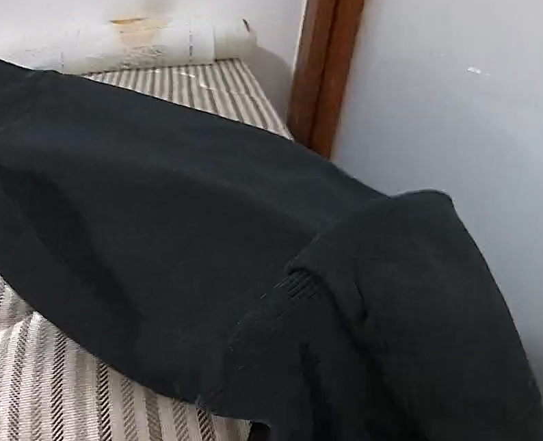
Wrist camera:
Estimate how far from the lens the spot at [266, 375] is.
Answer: approx. 108 mm
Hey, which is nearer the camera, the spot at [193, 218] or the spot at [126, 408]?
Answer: the spot at [126, 408]
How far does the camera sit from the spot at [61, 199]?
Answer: approx. 174 mm
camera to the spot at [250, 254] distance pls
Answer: approx. 161 mm
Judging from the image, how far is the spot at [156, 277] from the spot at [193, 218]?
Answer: approx. 32 mm
